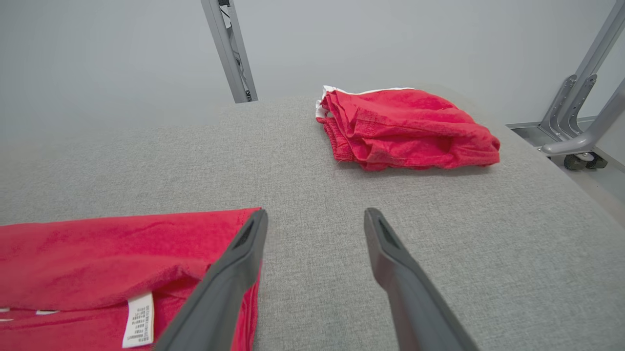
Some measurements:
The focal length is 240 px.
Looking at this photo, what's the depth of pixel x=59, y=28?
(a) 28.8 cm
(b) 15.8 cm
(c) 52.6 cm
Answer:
(c)
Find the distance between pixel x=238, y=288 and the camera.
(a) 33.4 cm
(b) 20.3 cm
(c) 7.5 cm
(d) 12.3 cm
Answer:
(c)
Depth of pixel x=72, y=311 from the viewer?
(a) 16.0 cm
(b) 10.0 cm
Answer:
(a)
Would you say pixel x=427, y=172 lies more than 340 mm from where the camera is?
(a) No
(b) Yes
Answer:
(a)
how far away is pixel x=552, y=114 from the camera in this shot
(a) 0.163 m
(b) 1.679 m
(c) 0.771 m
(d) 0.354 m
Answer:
(c)
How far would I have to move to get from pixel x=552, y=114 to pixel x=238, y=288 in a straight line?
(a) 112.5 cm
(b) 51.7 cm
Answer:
(a)
